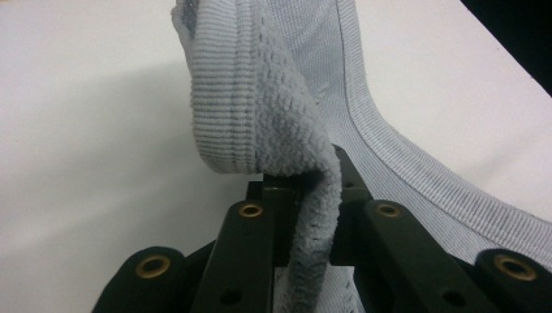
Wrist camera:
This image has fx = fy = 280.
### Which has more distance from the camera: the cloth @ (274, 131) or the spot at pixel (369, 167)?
The spot at pixel (369, 167).

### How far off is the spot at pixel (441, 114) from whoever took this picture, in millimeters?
294 mm.

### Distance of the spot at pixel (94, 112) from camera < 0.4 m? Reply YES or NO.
YES.

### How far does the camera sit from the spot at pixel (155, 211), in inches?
7.0 in.

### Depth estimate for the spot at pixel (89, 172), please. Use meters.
0.177 m.

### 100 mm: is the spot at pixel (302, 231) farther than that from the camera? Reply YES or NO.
NO.

